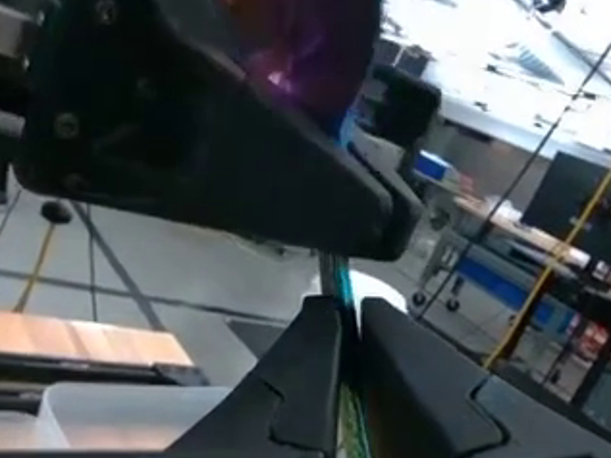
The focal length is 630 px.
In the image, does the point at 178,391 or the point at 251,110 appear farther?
the point at 178,391

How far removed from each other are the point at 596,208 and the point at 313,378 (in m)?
3.055

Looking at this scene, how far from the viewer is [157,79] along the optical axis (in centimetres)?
12.5

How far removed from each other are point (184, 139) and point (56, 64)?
2.9 centimetres

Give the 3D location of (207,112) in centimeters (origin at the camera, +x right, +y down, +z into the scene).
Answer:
(-1.9, -2.3, 12.0)

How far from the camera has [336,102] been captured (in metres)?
0.112

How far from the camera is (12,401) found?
533 mm

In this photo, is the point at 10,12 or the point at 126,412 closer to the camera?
the point at 10,12

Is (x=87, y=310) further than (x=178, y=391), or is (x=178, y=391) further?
(x=87, y=310)

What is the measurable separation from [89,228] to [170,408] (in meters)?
3.064

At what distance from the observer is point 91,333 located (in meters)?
0.708

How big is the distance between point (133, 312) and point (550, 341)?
2.436m

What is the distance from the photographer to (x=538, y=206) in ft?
10.230

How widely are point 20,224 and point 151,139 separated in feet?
10.687

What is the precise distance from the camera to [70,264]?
2.946 meters

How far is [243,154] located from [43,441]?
0.476 m

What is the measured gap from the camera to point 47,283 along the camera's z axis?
267.3cm

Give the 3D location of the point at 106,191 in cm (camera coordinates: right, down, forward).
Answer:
(-4.2, -0.8, 13.1)

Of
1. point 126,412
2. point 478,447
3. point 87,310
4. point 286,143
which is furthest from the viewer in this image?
point 87,310

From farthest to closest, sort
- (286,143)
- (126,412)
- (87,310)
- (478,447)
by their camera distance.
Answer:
(87,310)
(126,412)
(286,143)
(478,447)

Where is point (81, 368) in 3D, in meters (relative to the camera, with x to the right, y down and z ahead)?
(-0.225, 0.140, 0.624)

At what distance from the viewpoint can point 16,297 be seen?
2463mm

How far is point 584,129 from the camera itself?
14.131 feet
